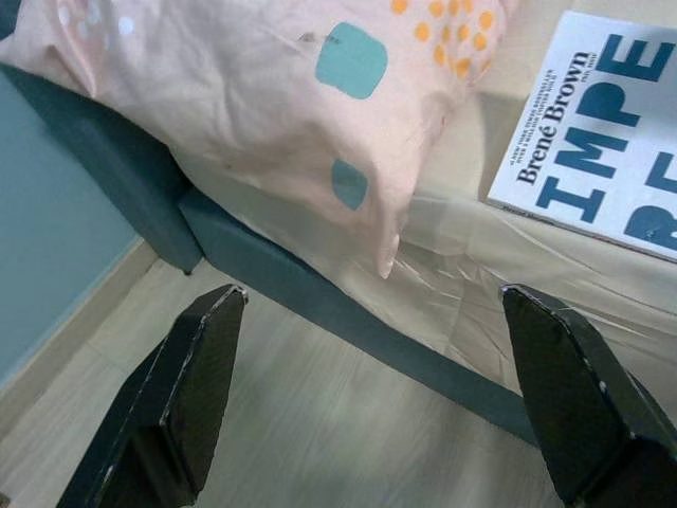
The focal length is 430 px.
estimated depth of point (198, 397): 8 centimeters
depth of point (130, 88): 36 centimeters
Distance (point (662, 133), point (130, 88)): 41 centimeters
